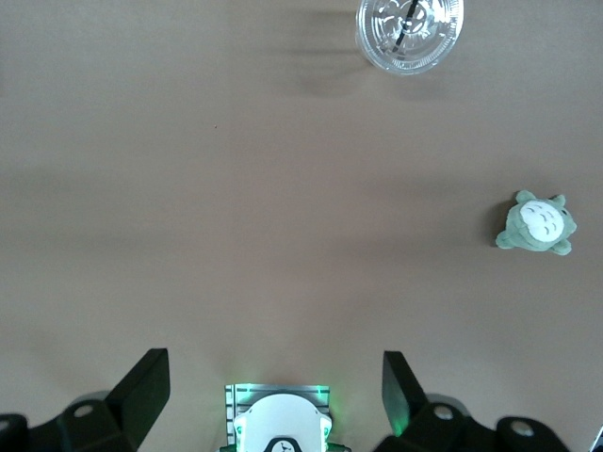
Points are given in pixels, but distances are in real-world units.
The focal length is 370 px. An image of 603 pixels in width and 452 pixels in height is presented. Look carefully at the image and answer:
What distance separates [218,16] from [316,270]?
38.6 cm

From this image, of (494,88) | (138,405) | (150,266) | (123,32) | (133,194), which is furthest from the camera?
(150,266)

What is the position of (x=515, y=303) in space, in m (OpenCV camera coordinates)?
(0.369, 0.133, 0.629)

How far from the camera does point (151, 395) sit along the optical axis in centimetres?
13.3

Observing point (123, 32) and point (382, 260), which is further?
point (382, 260)

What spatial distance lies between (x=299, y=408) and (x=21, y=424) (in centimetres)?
42.8

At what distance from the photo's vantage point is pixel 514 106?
50.8 cm

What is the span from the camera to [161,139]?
20.11 inches

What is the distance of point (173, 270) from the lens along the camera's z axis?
23.11 inches

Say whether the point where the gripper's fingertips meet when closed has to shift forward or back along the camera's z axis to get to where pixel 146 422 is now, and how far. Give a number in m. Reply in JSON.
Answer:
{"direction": "back", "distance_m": 0.035}

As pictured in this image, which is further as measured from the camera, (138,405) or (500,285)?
(500,285)

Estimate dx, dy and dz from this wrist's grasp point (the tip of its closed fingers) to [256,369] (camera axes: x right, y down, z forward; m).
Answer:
(-0.076, 0.201, 0.503)

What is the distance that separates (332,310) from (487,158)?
0.341 m

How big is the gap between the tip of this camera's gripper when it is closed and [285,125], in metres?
0.400

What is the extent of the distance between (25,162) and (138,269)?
8.60 inches

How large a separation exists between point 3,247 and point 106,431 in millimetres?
623

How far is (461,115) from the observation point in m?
0.510

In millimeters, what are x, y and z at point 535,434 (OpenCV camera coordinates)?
(59, 53, 92)

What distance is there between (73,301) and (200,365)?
0.792 ft

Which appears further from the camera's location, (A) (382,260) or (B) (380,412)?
(B) (380,412)

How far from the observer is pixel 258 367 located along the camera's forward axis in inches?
26.19

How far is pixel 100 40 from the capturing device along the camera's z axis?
1.518 ft

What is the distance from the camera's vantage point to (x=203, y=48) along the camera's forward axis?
47.0 centimetres

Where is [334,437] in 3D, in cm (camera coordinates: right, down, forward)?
(6.1, 42.8, 73.7)

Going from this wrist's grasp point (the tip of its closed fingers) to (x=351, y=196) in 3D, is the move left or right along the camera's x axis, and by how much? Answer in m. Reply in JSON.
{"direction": "right", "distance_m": 0.083}

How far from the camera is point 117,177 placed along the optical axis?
52.9 cm

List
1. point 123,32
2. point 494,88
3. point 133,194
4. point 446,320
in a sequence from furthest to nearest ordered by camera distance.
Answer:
point 446,320 → point 133,194 → point 494,88 → point 123,32
